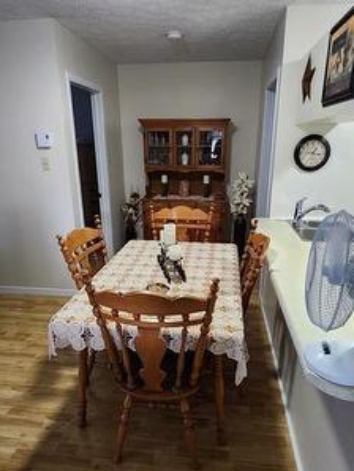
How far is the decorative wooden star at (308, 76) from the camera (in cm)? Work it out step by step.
Opposite edges: (310, 55), (303, 103)
Real size ≈ 30.5 cm
Apparent size = √((310 - 303)² + (103 - 55)²) = 49 px
Focal length ≈ 330 px
Distance = focal length × real size / apparent size = 330 × 30.5 / 49 = 205.4 cm
